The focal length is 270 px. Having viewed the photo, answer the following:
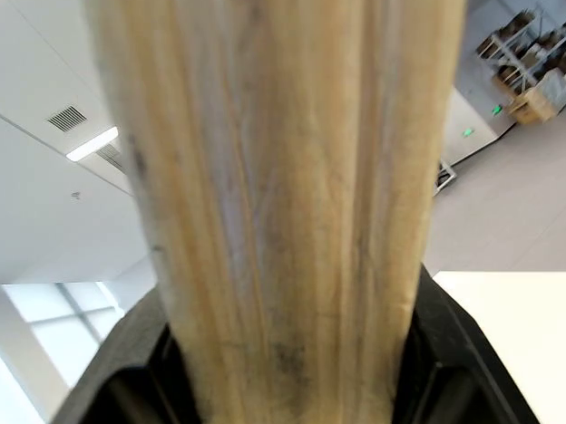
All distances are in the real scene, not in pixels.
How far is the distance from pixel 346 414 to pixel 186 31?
0.088m

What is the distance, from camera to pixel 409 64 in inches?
1.97

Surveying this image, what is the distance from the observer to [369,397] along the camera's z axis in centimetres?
6.3

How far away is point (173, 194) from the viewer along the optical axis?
0.191ft

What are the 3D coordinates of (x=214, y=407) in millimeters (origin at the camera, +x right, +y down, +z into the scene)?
(-16, 47, 64)

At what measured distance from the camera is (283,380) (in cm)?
6.2

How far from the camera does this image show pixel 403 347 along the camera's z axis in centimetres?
5.9

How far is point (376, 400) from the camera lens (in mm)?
63

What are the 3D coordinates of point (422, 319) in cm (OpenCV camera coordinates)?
(3.1, 2.4, 6.0)

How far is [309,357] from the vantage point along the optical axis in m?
0.060

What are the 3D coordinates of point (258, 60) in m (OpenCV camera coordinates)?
(-0.004, -0.027, 0.050)

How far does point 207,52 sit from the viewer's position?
1.95 inches

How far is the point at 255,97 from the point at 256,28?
0.011m

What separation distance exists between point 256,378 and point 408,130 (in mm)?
63

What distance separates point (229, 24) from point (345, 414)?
0.086m

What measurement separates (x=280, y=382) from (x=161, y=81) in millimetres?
68

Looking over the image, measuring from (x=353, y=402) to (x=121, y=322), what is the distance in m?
0.058

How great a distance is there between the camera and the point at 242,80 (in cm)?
5.1
